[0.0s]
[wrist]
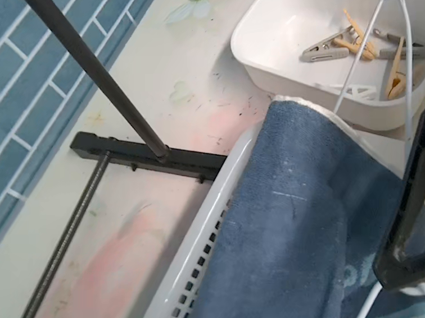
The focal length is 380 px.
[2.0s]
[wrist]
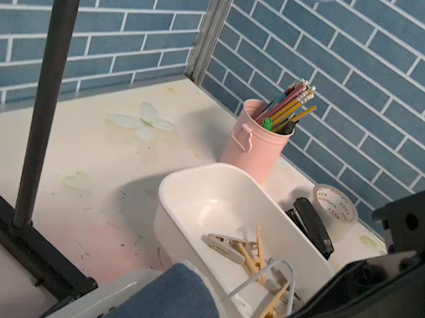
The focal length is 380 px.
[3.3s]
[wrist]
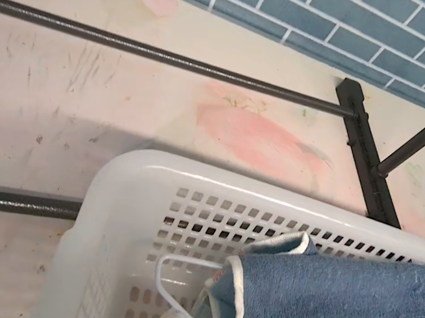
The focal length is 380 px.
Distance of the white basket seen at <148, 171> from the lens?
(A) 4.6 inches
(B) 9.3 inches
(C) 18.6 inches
B
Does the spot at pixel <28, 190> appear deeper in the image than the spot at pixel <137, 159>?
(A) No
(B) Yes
B
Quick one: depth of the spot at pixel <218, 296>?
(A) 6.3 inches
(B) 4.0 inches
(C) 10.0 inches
C
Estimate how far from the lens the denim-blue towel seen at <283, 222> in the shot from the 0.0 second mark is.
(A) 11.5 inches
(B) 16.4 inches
A
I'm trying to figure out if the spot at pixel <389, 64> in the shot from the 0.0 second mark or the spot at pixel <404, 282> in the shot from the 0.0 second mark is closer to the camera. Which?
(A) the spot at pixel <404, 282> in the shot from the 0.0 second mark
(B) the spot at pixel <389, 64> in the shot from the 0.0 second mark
A
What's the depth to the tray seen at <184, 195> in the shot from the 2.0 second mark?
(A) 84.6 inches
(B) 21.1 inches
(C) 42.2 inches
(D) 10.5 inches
B
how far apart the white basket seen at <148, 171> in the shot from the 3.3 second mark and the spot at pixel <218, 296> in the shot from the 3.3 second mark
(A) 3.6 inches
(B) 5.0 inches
A
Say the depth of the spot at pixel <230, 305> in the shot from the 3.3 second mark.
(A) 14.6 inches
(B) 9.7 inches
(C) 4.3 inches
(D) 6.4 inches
B
